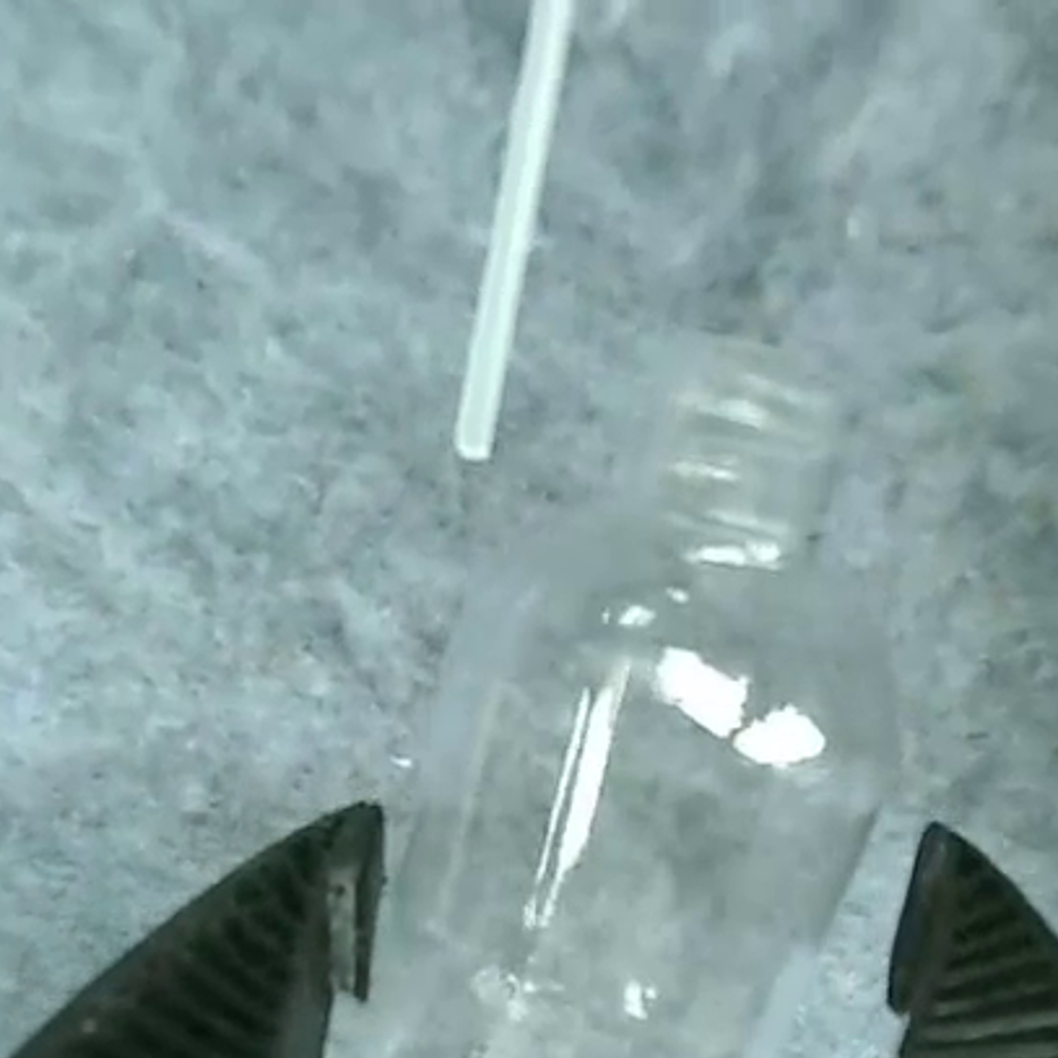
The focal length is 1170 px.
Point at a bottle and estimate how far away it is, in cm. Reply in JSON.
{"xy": [661, 747], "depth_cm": 12.9}
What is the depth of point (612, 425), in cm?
12.2
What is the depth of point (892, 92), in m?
0.109
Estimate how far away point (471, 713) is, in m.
0.134
